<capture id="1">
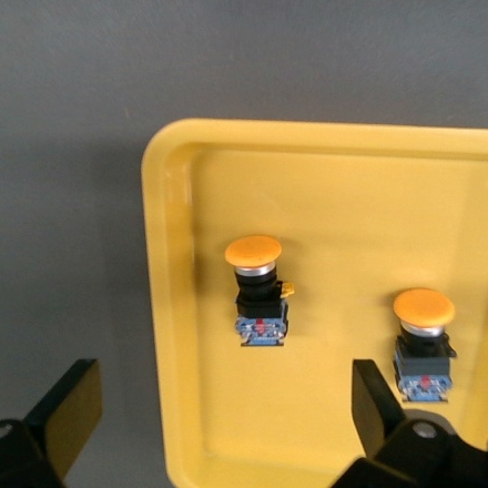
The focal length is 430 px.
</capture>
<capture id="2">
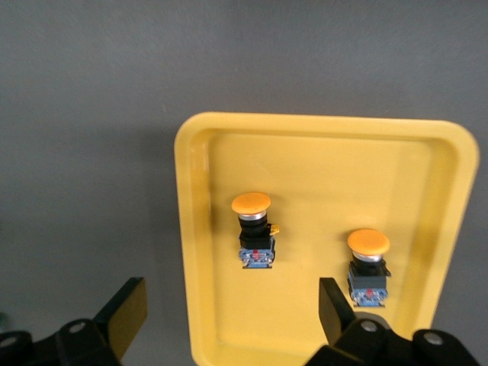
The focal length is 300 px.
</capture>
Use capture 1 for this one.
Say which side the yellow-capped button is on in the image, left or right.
right

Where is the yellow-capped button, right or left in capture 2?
right

